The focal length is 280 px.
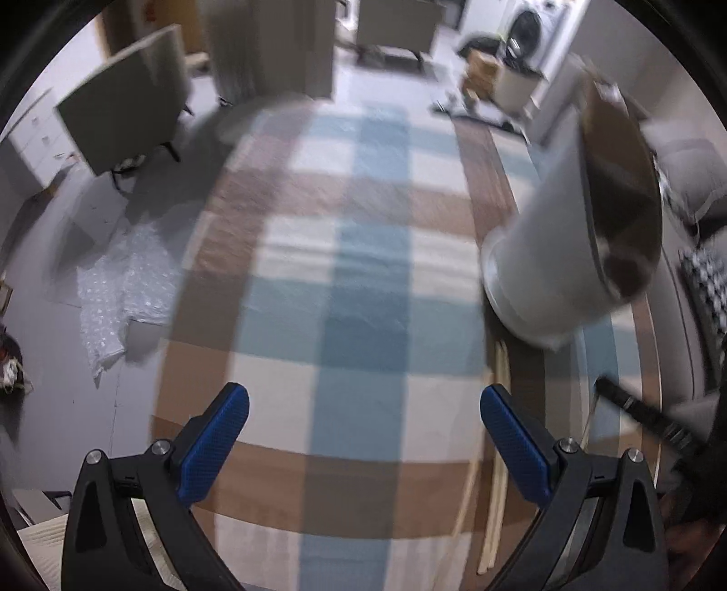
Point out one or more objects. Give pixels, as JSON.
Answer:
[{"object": "washing machine", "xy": [527, 27]}, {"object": "grey sofa", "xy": [695, 191]}, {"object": "grey armchair", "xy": [127, 113]}]

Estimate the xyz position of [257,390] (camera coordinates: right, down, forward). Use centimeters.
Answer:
(-7.3, 5.5, 17.9)

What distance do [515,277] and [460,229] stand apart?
0.09 m

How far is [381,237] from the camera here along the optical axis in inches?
9.13

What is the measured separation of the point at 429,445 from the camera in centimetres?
17.6

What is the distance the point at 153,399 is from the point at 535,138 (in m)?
1.33

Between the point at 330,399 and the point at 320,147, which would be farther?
the point at 320,147

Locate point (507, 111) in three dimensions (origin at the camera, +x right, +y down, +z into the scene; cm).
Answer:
(73.0, -100.5, 101.0)

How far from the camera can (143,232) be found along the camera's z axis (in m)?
0.58

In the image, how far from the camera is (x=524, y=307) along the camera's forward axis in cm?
17.4

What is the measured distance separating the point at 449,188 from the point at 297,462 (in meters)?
0.28

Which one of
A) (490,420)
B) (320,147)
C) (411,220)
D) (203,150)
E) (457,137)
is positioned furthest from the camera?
(203,150)

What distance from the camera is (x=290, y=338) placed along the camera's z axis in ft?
0.64

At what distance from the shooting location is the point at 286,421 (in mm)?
174

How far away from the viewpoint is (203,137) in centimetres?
74.6

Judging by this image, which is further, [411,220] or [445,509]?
[411,220]

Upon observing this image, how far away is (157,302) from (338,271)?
525mm

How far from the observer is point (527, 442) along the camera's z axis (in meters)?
0.07
